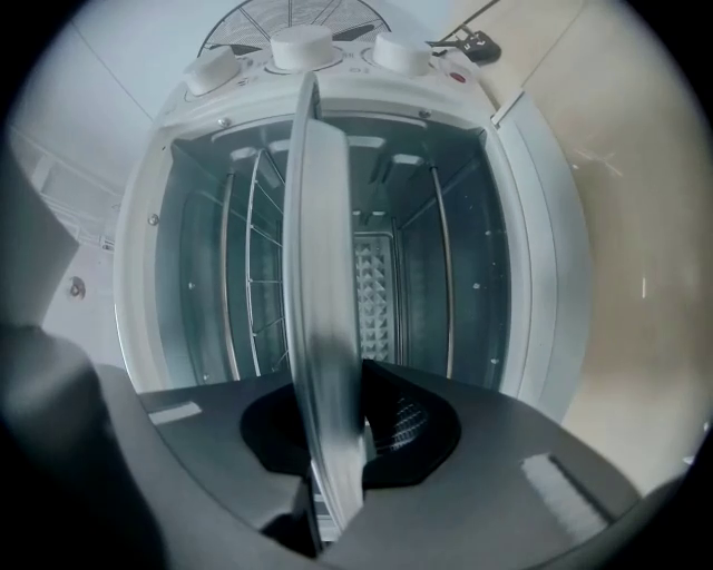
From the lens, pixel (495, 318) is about 98 millimeters away.
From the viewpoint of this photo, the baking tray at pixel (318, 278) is 68 millimeters away.
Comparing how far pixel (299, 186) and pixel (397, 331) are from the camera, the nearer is pixel (299, 186).
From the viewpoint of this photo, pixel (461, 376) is 126 millimeters away.
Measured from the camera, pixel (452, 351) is 130 millimeters away.
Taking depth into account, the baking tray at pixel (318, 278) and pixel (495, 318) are 121 millimeters apart.
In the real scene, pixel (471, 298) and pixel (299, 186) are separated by 147 millimeters, point to point.
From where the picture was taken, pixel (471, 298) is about 126 millimeters away.
